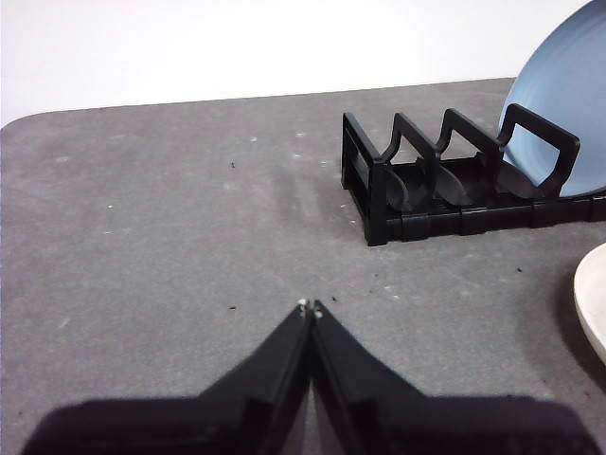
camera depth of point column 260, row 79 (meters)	0.742
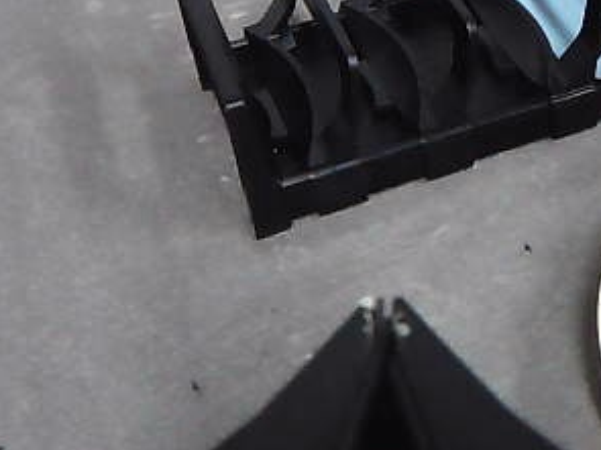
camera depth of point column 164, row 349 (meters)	0.378
